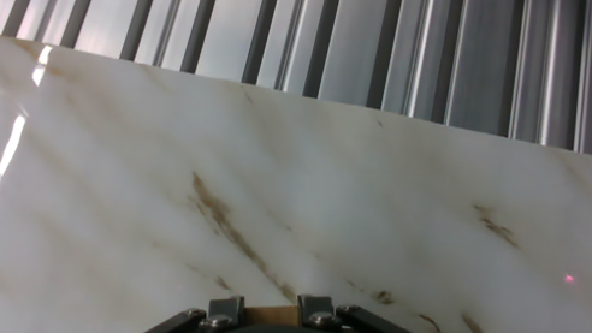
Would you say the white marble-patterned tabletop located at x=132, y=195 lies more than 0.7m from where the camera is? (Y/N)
N

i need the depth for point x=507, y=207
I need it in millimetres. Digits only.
313

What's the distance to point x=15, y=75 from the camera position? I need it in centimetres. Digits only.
33.2

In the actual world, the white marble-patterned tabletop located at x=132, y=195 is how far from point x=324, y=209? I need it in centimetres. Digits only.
11.1

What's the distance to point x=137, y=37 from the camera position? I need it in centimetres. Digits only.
34.1

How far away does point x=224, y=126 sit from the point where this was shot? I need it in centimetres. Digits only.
32.5

